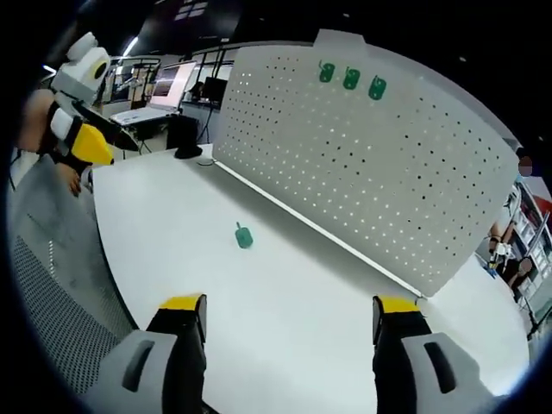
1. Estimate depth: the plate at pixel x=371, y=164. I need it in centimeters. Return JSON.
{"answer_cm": 29}
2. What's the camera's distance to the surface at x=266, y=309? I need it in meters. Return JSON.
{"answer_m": 0.21}
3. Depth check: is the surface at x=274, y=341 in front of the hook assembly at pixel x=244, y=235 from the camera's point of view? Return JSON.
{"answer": true}
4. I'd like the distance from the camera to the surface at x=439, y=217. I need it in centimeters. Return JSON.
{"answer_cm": 24}
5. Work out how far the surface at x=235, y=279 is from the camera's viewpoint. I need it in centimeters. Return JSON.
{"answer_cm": 24}
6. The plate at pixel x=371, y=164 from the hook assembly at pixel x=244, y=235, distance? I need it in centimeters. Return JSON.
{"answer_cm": 25}
